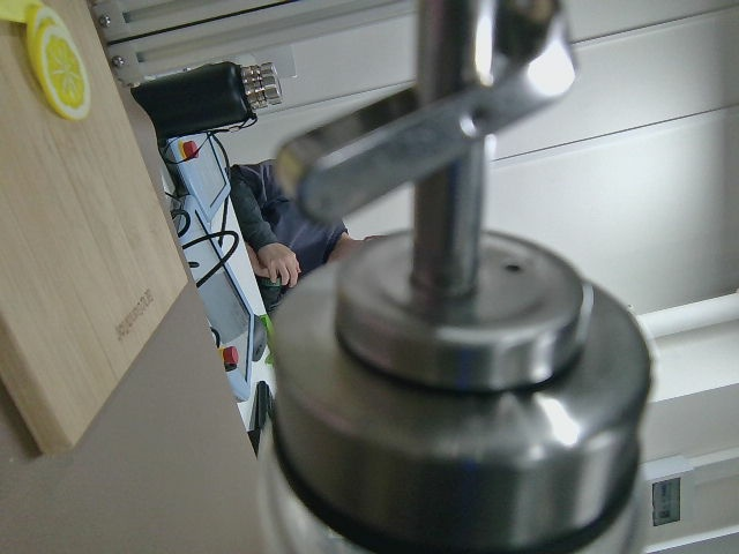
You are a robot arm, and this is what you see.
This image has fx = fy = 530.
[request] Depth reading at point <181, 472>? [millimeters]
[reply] 433 millimetres
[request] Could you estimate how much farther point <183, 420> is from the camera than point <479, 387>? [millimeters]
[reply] 335 millimetres
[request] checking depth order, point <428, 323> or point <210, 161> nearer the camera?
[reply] point <428, 323>
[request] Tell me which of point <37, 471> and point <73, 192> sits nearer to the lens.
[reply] point <37, 471>
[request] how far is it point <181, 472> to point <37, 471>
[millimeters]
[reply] 174 millimetres
